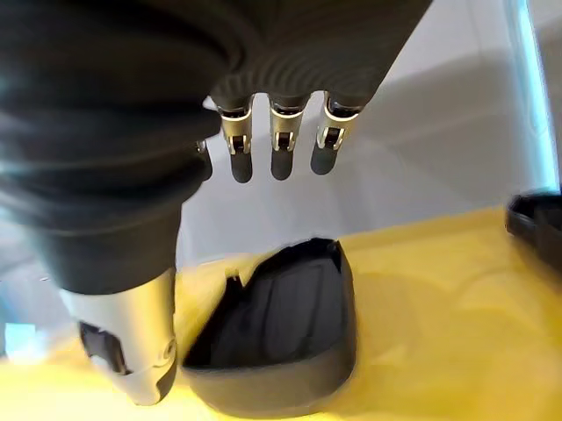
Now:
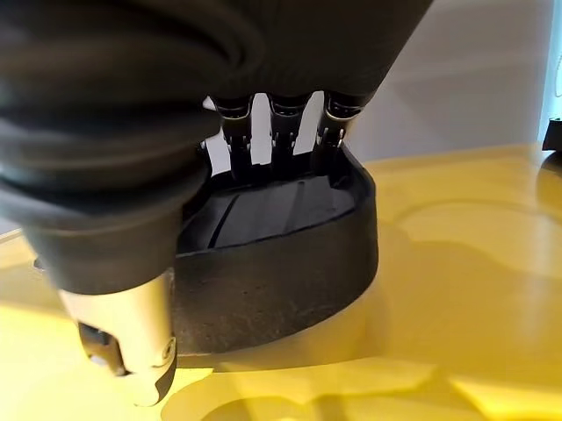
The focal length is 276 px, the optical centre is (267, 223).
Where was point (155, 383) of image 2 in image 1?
on the gripper
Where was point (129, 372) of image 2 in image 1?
on the gripper
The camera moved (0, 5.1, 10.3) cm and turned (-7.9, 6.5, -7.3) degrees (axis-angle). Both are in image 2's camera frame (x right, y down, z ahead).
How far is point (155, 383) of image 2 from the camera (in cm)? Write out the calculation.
Match in image 1: it moves with the camera, so can't triangulate
Depth ≈ 8.8 cm
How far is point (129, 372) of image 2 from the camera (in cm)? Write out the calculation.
Match in image 1: it moves with the camera, so can't triangulate
Depth ≈ 8.4 cm
